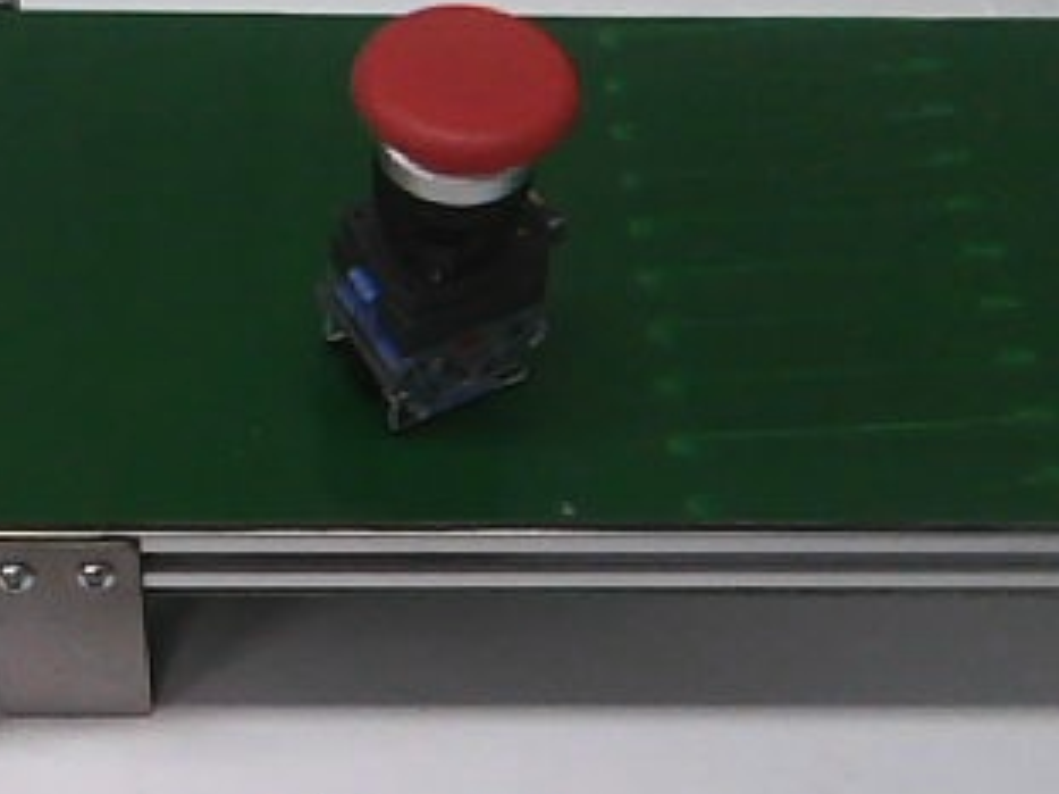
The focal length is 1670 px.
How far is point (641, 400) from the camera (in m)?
0.339
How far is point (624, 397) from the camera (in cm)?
34.0
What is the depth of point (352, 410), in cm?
33.6
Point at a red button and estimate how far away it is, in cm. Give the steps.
Pixel: (461, 86)
Edges: (355, 90), (577, 90)
Size in pixels = 577 - 355 = 222 px
True size ≈ 3.7 cm
Distance from the camera = focal length × true size / size in pixels = 1670 × 3.7 / 222 = 27.8 cm
